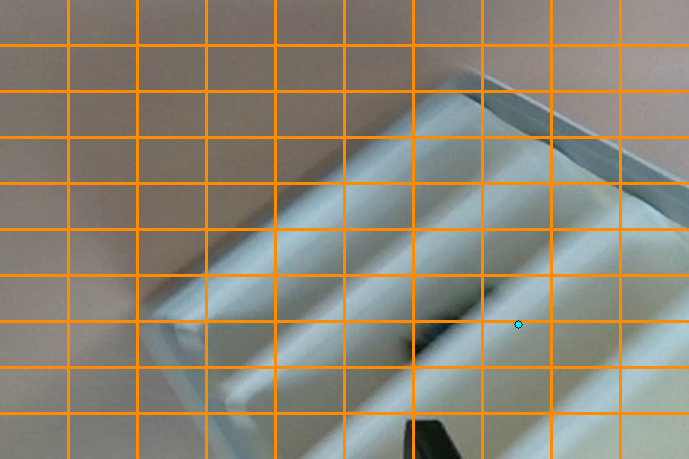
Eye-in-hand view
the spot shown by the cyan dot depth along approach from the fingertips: 0.265 m
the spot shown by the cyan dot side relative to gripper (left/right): Right
